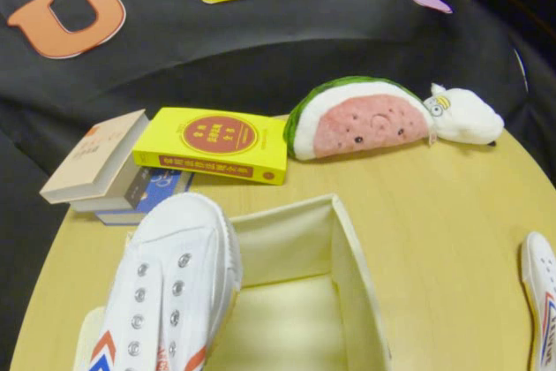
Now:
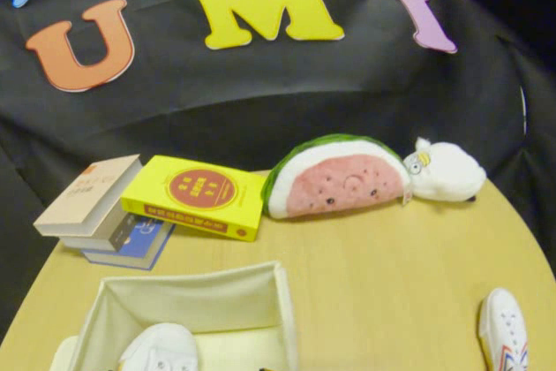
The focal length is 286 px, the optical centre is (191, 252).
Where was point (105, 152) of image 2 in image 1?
[107, 113]
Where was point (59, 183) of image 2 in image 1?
[62, 151]
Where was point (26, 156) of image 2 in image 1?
[22, 130]
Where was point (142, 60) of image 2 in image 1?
[135, 19]
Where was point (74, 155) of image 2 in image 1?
[74, 121]
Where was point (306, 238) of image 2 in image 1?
[337, 179]
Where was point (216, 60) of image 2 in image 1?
[214, 13]
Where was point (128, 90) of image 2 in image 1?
[124, 49]
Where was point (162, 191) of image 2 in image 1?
[177, 140]
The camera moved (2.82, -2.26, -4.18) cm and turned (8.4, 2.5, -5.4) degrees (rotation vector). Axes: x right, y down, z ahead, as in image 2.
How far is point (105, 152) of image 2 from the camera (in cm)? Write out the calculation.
Match in image 1: (107, 113)
Lens distortion: too large to triangulate
Depth by eye ≈ 78.5 cm
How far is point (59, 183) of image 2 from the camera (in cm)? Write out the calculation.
Match in image 1: (62, 151)
Lens distortion: too large to triangulate
Depth by eye ≈ 87.8 cm
